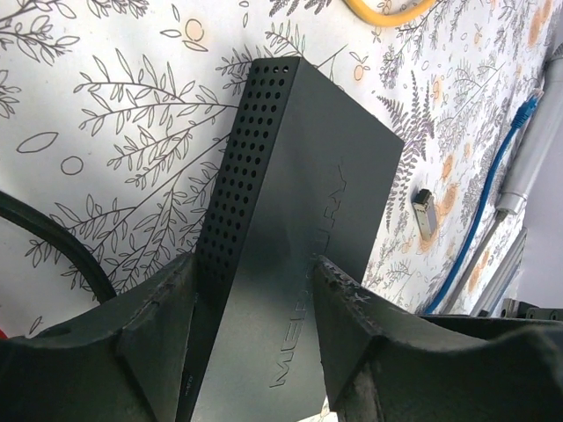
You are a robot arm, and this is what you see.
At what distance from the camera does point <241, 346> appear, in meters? Point <241, 346> sits about 0.15m away.
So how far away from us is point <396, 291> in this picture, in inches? Looks like 13in.
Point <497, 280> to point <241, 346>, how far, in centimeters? The distance is about 61cm.
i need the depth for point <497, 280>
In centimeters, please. 63cm or so.
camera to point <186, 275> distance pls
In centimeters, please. I'd estimate 12cm.
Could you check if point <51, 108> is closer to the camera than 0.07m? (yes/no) No
